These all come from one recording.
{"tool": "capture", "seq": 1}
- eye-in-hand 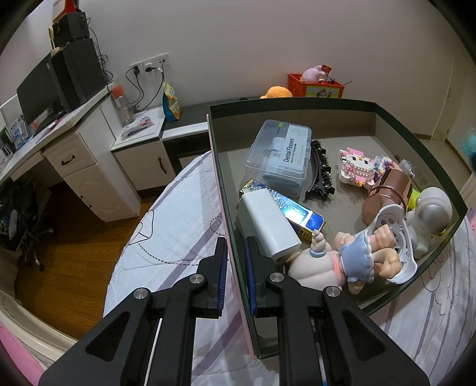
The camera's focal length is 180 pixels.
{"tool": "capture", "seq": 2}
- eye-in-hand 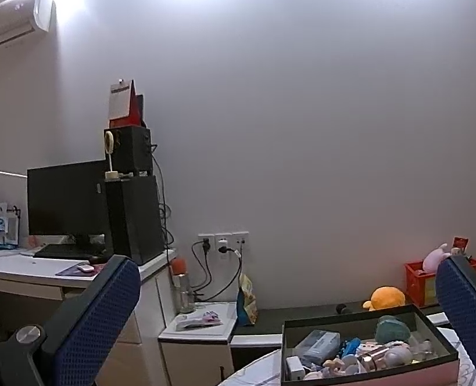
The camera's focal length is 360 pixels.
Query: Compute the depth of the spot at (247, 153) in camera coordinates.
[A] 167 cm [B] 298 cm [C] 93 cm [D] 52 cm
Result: [A]
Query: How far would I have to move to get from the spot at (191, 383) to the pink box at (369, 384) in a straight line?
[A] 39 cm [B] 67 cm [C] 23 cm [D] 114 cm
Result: [D]
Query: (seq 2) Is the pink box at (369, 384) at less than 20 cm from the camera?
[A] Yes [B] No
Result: [B]
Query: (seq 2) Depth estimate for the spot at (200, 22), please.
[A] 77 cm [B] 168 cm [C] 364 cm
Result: [B]
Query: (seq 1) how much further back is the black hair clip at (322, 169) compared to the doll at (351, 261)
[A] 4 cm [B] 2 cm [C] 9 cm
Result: [C]
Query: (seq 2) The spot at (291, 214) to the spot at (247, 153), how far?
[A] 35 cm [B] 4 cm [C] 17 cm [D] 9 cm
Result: [A]
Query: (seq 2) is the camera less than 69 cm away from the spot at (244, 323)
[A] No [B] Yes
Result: [A]
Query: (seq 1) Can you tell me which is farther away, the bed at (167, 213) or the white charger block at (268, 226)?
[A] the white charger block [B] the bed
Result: [B]
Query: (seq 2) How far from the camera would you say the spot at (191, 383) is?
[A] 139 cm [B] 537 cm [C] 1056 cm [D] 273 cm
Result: [A]
